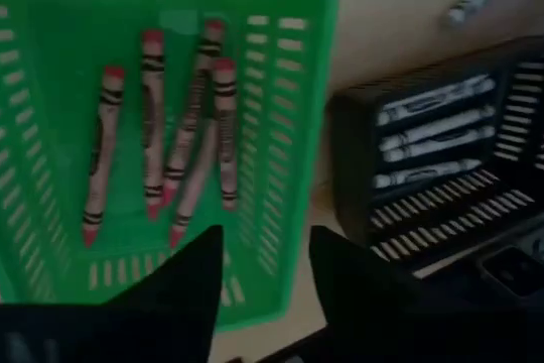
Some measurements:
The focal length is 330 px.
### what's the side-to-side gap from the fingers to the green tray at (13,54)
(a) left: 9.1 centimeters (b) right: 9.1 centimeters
(a) left: 9.1 centimeters

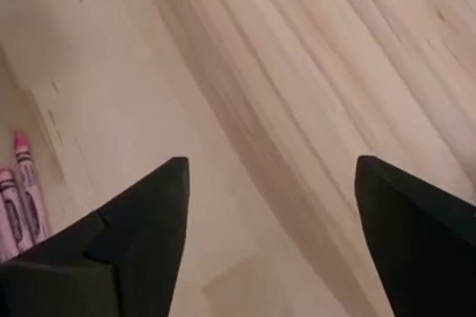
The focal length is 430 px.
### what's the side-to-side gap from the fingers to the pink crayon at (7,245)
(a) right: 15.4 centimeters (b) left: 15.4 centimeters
(b) left: 15.4 centimeters

